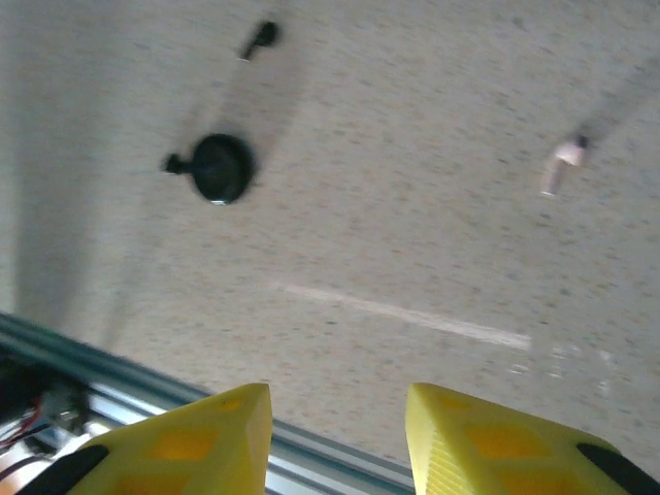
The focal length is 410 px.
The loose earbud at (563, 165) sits 20.8 centimetres from the camera.
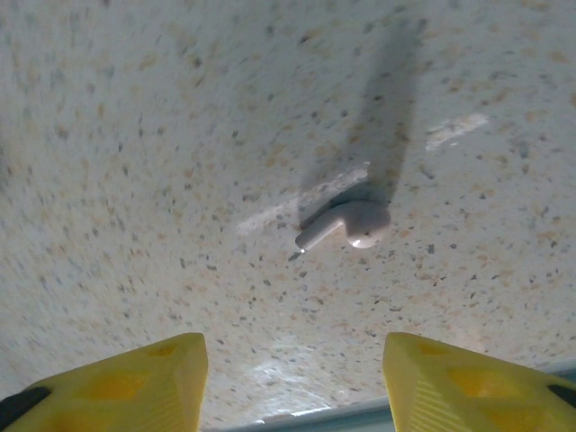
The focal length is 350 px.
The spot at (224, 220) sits 12.6 centimetres from the camera.
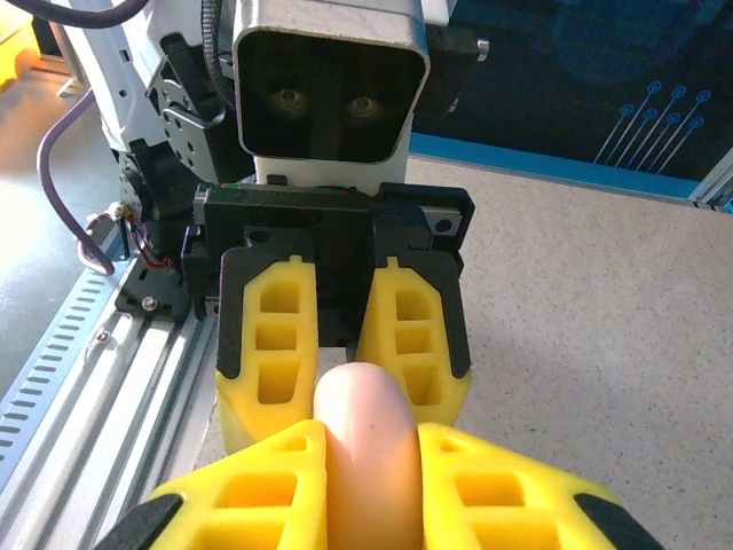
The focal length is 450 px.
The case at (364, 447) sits 8.4 centimetres from the camera.
